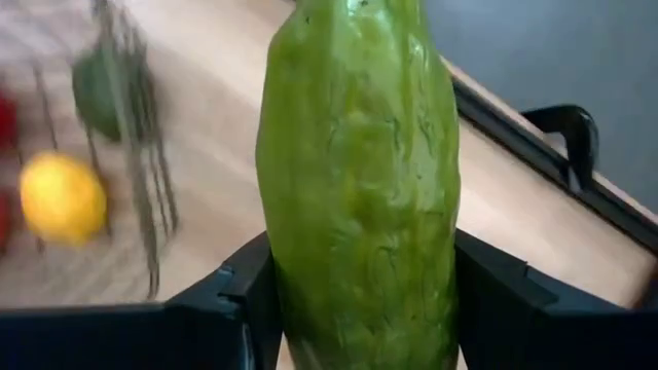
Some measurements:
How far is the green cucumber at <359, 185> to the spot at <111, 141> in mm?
300
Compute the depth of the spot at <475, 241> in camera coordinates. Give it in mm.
91
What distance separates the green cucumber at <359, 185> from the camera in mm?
67
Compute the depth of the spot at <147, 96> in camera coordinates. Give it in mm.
289
